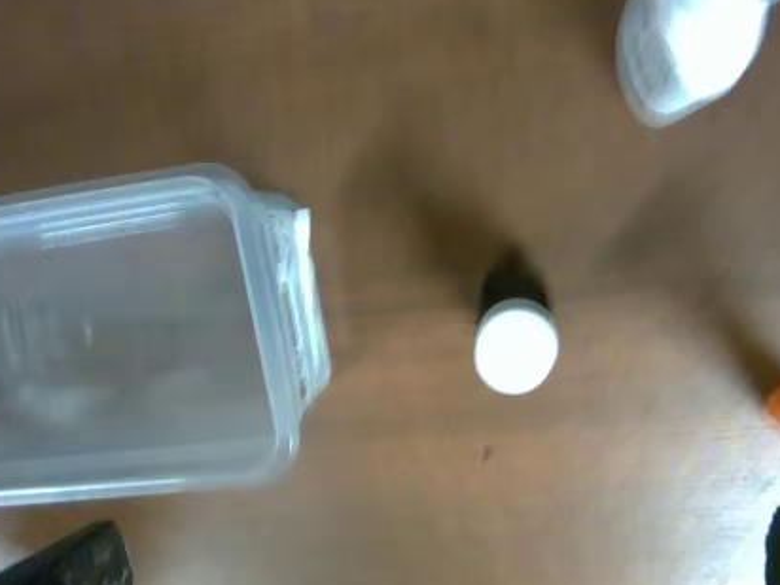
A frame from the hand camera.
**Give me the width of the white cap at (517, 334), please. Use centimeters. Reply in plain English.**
The white cap at (517, 334): about 3.0 centimetres.

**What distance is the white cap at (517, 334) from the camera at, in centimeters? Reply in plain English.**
I'd estimate 22.5 centimetres.

